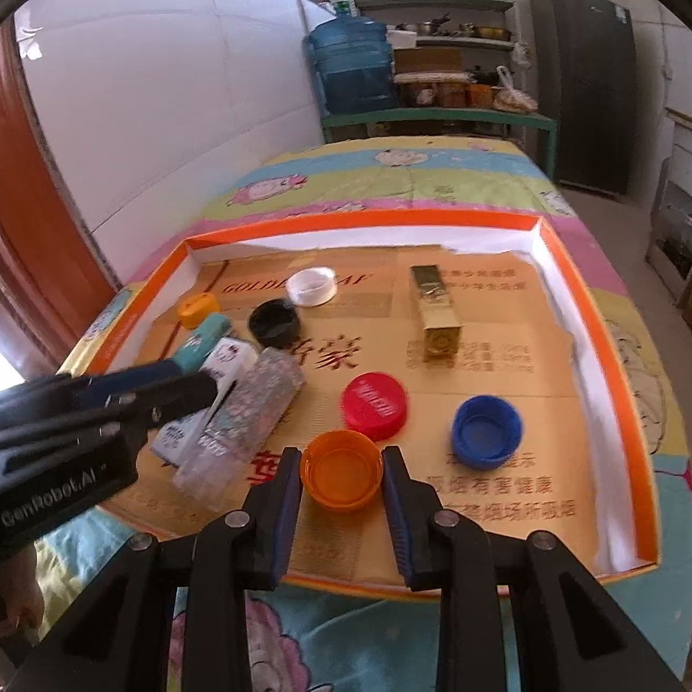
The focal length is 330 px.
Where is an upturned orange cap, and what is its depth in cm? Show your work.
Position in the image: (343, 469)
Opposite edges: (341, 429), (341, 512)
Apparent size = 512 - 429 = 83 px
Physical size ≈ 3.1 cm
Distance from the camera = focal length * physical size / apparent size = 330 * 3.1 / 83 = 12.3 cm
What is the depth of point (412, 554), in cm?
6.9
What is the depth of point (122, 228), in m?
0.30
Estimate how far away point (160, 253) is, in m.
0.34
